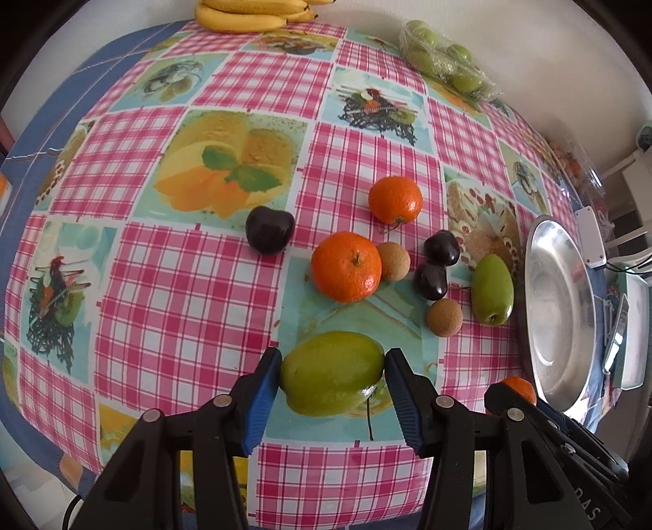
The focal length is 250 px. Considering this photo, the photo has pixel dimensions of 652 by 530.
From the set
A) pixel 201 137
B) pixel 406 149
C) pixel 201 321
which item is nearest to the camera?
pixel 201 321

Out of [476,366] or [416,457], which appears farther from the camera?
[476,366]

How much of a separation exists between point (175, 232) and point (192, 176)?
45 millimetres

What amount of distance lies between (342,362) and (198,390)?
9.0cm

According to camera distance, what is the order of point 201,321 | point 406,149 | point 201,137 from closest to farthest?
1. point 201,321
2. point 201,137
3. point 406,149

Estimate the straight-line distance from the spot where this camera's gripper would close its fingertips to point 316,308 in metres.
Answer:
0.03

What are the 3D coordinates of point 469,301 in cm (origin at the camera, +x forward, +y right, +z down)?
(18.0, 11.2, 1.2)

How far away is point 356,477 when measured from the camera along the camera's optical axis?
129 mm

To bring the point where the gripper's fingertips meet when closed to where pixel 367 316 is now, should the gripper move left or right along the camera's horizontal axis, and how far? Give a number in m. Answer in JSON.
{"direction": "right", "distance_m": 0.024}

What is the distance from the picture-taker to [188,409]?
11.8 centimetres

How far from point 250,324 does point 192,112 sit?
0.635 feet

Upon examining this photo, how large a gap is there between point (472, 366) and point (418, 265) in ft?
0.30

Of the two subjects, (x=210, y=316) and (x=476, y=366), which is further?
(x=476, y=366)

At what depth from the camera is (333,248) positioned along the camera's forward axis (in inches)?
5.07

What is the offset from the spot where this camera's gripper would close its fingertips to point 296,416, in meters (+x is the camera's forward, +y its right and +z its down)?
(0.003, -0.020, 0.042)

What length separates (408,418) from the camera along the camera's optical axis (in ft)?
0.26

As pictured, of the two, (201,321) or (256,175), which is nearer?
(201,321)

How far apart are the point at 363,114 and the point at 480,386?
0.27 metres

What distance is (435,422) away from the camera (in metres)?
0.07

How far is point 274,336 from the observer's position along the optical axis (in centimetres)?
14.1

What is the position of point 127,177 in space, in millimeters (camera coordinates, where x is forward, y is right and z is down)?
(135, -160, -87)

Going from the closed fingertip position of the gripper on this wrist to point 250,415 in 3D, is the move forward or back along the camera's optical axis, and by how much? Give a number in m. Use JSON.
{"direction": "back", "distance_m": 0.059}

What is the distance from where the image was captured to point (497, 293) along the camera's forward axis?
152 mm

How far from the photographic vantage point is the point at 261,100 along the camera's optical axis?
0.17 metres

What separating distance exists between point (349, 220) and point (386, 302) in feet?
0.20

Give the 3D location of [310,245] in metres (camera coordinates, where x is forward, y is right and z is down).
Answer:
(0.158, -0.013, -0.027)

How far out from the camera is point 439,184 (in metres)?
0.20
